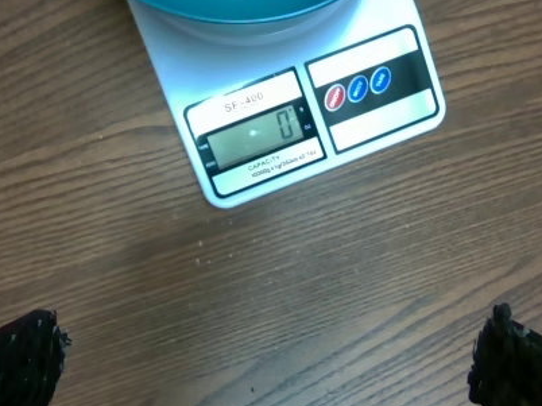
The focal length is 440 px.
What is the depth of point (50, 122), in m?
0.260
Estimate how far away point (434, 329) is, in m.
0.279
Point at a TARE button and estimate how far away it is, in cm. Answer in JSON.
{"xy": [380, 78], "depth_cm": 25.3}
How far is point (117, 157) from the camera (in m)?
0.263
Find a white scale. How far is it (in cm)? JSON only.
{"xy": [297, 93], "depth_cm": 24.8}
